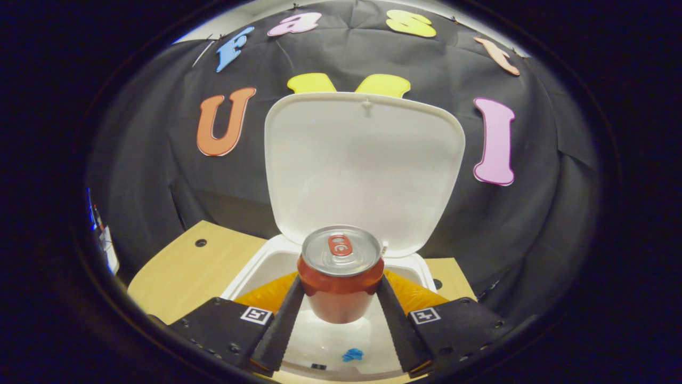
I need the depth offset of the point at [316, 235] relative to the point at [273, 313], please.
a) 0.06 meters b) 0.12 meters c) 0.03 meters d) 0.22 meters
a
Any idea how far the point at [316, 235] is from the point at [234, 242]?
a) 0.91 meters b) 0.63 meters
b
Is the point at [234, 242] nearer to the point the photo was taken from than the point at [262, 136]?
a) No b) Yes
a
Work out how far the point at [417, 255] is from the point at [252, 310].
a) 0.21 meters b) 0.34 meters
a
Quick one: depth of the point at [252, 310]?
a) 0.06 meters b) 0.12 meters
a
Estimate, in the real 3D scene, the distance from the point at [338, 156] to the point at [273, 313].
a) 0.26 meters b) 0.15 meters
b
